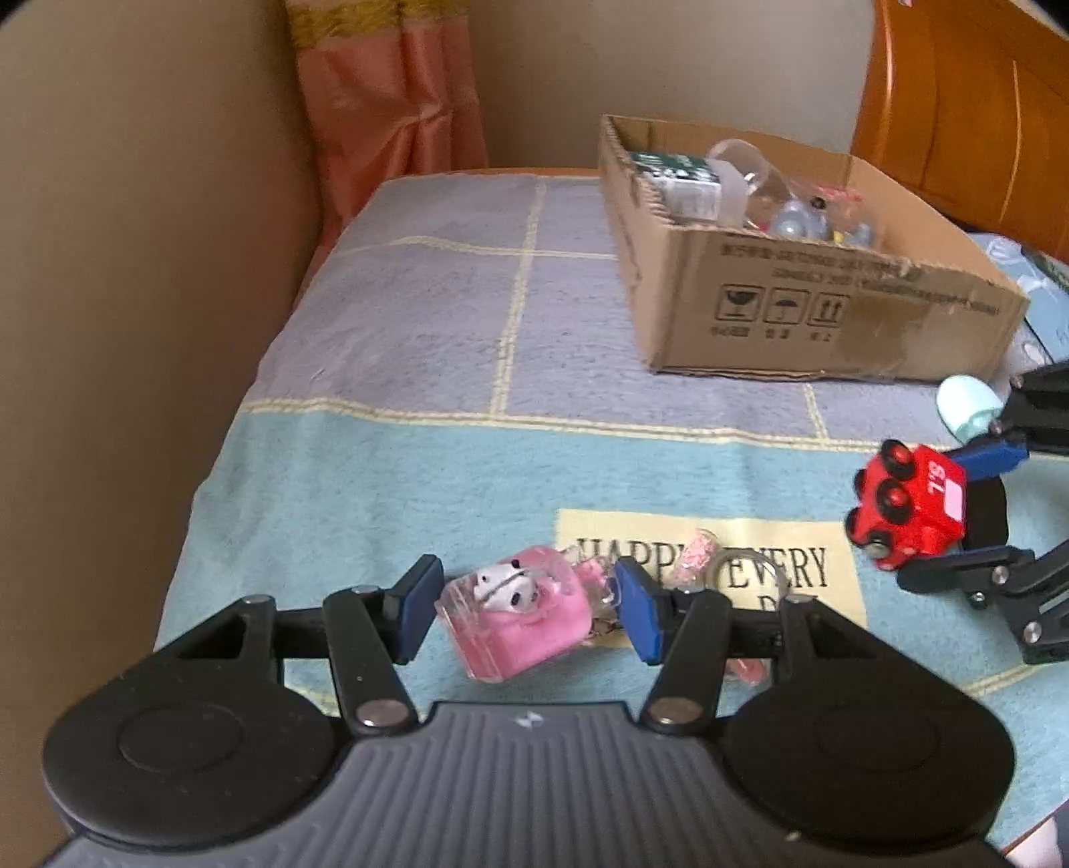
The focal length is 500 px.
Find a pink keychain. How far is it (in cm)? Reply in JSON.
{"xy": [521, 610], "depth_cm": 12.6}
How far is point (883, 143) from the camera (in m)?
0.551
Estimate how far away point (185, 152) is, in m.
0.336
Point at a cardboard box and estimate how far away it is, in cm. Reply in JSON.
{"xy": [718, 300], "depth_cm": 19.5}
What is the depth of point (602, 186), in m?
0.357
